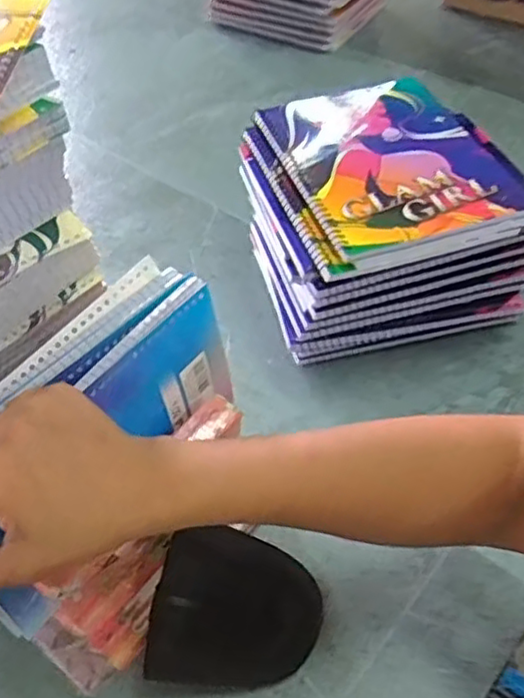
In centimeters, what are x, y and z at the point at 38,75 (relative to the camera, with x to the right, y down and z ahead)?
(-10.9, -13.1, 31.0)

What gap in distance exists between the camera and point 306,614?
16.65 inches

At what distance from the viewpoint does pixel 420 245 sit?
1.597ft

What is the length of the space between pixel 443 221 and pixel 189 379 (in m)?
0.219

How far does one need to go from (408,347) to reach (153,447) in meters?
0.325

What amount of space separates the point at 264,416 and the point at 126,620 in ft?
0.652

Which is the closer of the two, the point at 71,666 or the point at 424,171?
the point at 71,666

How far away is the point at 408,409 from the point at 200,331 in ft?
0.764

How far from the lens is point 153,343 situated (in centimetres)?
36.6

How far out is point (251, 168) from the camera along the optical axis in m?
0.567

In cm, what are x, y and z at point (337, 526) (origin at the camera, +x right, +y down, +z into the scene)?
(3.7, 9.3, 34.5)

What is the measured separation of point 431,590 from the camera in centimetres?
45.7

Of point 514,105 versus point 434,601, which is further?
point 514,105

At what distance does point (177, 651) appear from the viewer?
1.305ft

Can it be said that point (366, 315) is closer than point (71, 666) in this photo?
No

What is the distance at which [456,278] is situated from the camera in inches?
21.51

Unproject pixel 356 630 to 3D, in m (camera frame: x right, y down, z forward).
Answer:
(0.059, 0.184, 0.433)

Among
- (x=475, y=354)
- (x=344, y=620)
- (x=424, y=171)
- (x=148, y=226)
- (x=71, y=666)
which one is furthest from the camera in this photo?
(x=148, y=226)

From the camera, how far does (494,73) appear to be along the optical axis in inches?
34.05

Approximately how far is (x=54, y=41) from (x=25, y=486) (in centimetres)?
85.6

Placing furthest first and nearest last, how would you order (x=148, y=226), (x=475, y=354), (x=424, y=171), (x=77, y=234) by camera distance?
(x=148, y=226), (x=475, y=354), (x=424, y=171), (x=77, y=234)

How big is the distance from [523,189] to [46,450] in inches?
16.02

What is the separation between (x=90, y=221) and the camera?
69.4 centimetres
